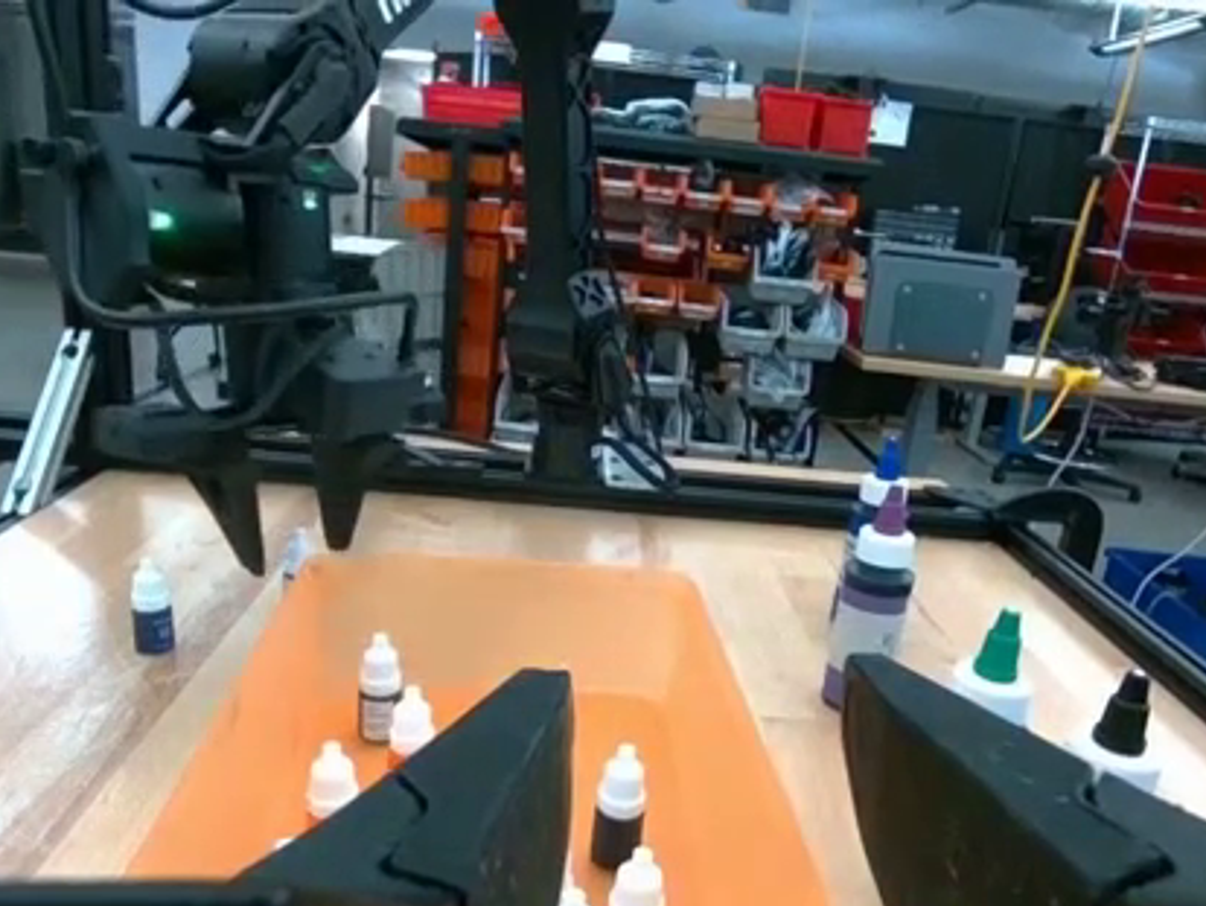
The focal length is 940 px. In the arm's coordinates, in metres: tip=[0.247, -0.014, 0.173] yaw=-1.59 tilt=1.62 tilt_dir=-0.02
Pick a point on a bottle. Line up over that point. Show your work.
Bottle: at (1000, 674)
Spot straight below the gripper: below the image
Gap right in the image ≈ 0.131 m
Gap up in the image ≈ 0.197 m
Image right, in the arm's axes = (cos(yaw), sin(yaw)) = (cos(-1.59), sin(-1.59)) = (-0.019, -1.000)
Image up, in the arm's axes = (-sin(yaw), cos(yaw)) = (1.000, -0.019)
Move = gap right × image right + gap up × image up = 0.131 × (-0.019, -1.000) + 0.197 × (1.000, -0.019) = (0.195, -0.135) m
Target = tip + move = (0.247, -0.014) + (0.195, -0.135) = (0.442, -0.149) m
Length of the move = √(0.195² + (-0.135)²) = 0.237 m
Lined up before moving (within 0.02 m)? 0.237 ≥ 0.02, so no
